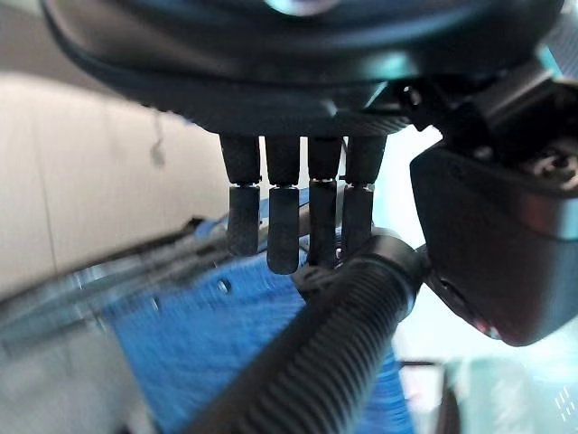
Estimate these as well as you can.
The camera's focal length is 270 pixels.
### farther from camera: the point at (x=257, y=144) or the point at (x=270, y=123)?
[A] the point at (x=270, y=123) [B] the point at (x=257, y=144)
[B]

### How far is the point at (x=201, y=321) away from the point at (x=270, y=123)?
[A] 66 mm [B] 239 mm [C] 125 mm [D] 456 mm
[B]

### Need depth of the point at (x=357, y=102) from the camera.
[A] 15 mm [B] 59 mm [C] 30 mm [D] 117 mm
[B]

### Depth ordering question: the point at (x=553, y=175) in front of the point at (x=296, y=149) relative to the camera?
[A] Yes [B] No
[A]

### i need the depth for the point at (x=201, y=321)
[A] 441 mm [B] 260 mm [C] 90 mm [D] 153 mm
[B]

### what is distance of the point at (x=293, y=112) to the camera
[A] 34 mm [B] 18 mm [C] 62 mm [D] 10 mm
[C]

